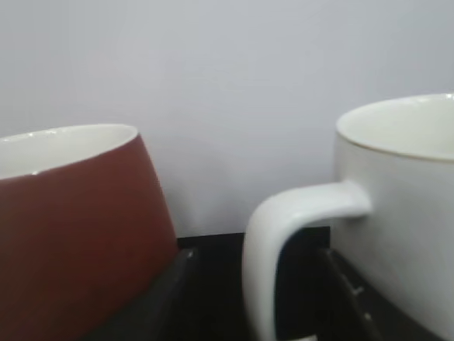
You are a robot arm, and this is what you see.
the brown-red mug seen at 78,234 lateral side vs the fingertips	left
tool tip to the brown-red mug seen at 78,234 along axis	0.8 centimeters
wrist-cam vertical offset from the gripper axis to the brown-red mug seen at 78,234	0.9 centimeters up
